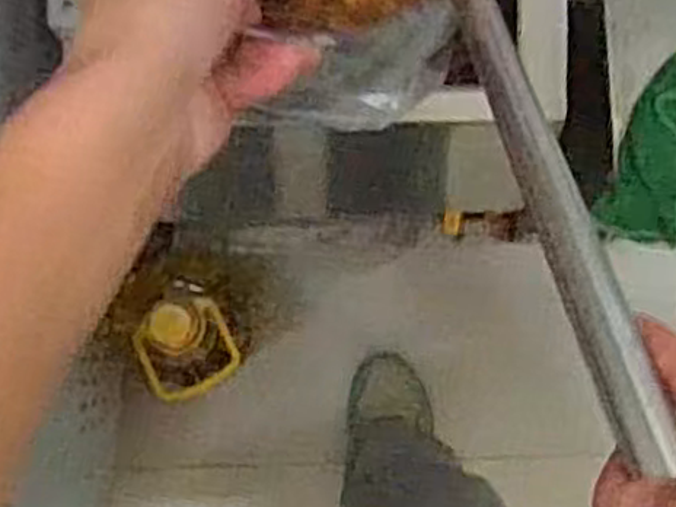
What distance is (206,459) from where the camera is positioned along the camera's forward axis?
1.403m

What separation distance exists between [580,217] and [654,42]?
0.477m

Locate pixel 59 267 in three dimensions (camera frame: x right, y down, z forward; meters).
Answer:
(-0.086, 0.005, 0.326)

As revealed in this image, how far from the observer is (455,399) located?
1.366m

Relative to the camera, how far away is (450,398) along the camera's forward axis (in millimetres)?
1369

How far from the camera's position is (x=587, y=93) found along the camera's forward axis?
801 millimetres

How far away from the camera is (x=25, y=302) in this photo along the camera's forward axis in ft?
1.040

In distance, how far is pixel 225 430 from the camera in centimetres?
140.5

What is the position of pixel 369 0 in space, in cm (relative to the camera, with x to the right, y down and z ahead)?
(1.5, -11.2, 45.5)

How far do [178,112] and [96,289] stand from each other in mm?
67

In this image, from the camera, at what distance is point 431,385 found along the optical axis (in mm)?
1379

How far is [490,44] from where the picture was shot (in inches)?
16.30

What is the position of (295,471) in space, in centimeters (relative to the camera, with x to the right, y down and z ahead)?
(-5.8, 30.4, 142.4)

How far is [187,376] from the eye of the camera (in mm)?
1112
